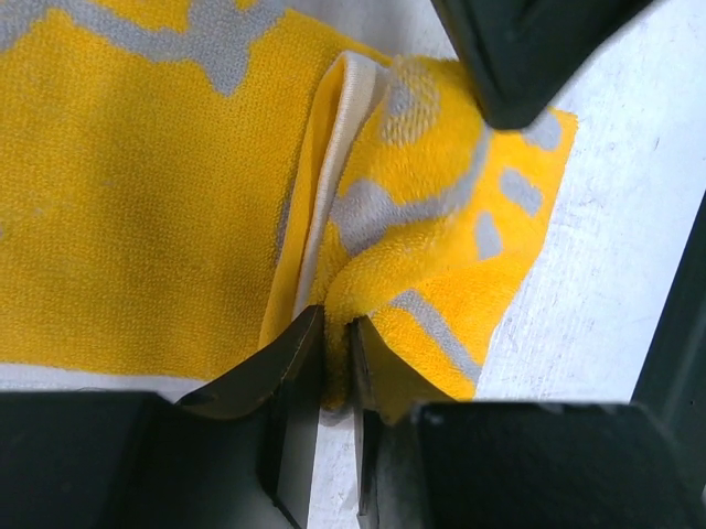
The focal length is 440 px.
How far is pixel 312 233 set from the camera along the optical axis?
0.464ft

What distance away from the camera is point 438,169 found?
12.1 cm

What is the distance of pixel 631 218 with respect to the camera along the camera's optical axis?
0.747ft

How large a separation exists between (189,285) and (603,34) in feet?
0.428

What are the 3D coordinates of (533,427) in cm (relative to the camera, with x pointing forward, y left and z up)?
(3.3, -1.4, -1.2)

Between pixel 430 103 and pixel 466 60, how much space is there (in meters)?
0.021

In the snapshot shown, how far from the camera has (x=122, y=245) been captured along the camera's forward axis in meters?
0.130

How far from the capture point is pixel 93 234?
12.6 cm

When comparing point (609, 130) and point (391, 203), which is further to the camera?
point (609, 130)

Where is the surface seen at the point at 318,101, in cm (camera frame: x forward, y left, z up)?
(13.7, 1.0, 5.3)

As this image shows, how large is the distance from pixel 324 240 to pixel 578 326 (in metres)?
0.165

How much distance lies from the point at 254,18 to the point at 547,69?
87 millimetres

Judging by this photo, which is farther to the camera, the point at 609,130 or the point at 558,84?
the point at 609,130

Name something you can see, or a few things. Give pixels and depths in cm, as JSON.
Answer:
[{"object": "yellow towel", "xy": [143, 197], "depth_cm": 12.9}]

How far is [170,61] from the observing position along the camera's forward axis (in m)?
0.125

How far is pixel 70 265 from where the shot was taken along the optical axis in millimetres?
126

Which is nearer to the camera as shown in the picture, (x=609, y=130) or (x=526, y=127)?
(x=526, y=127)

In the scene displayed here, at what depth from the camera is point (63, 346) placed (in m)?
0.132
